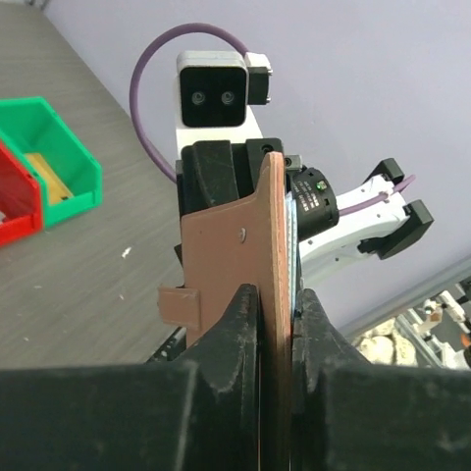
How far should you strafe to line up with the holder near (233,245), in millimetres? Approximately 14 mm left.
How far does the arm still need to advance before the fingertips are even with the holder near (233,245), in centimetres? 1.0 cm along the approach axis.
